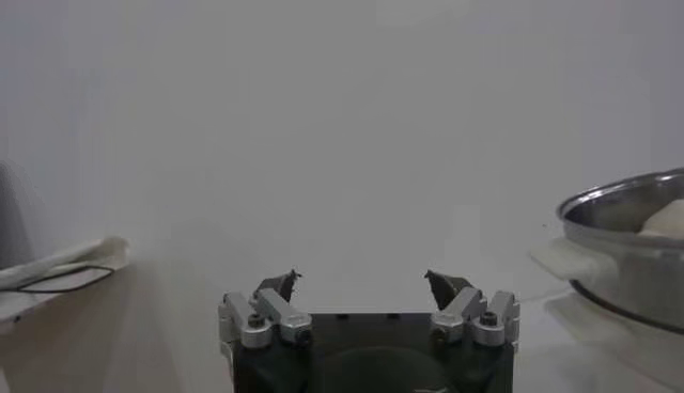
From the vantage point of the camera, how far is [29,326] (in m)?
0.674

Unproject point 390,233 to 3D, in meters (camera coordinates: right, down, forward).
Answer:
(0.086, 0.065, 0.645)

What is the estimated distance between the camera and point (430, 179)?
62.9cm

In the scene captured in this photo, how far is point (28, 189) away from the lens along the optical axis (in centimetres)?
62.8

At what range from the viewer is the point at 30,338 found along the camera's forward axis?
679mm

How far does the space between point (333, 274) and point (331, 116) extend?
0.288 metres

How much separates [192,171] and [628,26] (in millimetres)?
783

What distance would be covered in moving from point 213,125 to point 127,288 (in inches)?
13.89

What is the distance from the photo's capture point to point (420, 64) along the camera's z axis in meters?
0.597

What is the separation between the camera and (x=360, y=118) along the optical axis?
61.1 centimetres

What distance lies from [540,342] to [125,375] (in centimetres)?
76.2

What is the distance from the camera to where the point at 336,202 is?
0.634 m

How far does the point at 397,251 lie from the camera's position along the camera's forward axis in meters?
0.651

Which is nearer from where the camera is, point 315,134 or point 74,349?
point 315,134

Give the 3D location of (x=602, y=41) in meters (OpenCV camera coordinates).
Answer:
(0.436, -0.265, 0.587)

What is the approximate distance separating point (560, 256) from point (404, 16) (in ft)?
1.484

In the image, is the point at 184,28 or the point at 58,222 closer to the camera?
the point at 184,28

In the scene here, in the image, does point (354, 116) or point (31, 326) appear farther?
point (31, 326)

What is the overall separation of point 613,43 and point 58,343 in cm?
115.6

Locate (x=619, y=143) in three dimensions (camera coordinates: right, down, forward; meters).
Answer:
(0.487, -0.096, 0.615)

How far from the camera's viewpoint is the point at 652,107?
0.602 m
